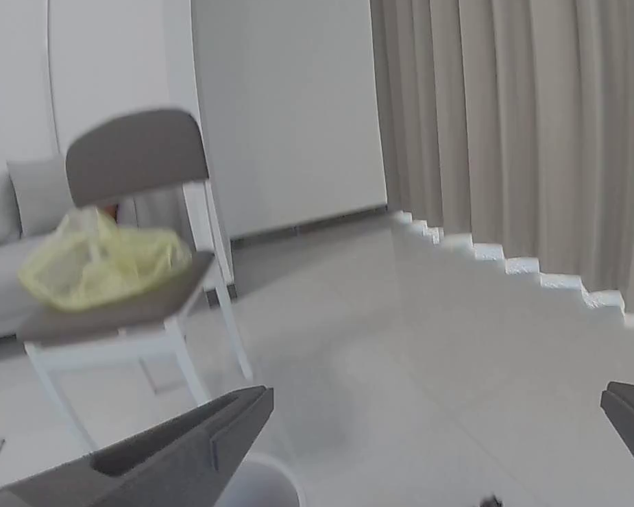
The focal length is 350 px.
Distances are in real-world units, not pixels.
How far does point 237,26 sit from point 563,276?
7.260 ft

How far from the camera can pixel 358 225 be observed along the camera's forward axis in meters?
2.587

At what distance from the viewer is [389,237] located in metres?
2.274

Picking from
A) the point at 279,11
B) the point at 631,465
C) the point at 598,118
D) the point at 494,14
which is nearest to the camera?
the point at 631,465

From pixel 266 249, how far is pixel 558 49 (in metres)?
2.002

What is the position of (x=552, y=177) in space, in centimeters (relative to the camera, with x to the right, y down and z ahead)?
(84.8, -27.3, 108.9)

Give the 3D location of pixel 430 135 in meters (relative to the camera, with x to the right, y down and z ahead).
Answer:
(0.610, -0.665, 1.854)

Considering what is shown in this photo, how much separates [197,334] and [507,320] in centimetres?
116.0

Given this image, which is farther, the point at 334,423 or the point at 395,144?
the point at 395,144

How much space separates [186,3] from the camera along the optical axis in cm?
132.6

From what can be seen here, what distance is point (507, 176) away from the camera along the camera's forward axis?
131.9cm

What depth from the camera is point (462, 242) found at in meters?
1.808

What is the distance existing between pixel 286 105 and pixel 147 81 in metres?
0.926

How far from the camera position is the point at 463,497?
560 millimetres

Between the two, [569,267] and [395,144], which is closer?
[569,267]

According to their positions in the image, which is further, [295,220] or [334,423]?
[295,220]

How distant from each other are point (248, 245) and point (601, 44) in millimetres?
2198

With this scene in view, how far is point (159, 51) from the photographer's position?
144.8 centimetres

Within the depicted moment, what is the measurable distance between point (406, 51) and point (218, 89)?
3.751 ft

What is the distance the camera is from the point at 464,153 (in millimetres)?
1649

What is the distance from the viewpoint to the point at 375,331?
122.6 centimetres

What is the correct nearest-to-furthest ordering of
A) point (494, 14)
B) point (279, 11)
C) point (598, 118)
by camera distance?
point (598, 118) < point (494, 14) < point (279, 11)

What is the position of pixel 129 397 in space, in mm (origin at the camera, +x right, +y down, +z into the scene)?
(-602, 444, 1081)
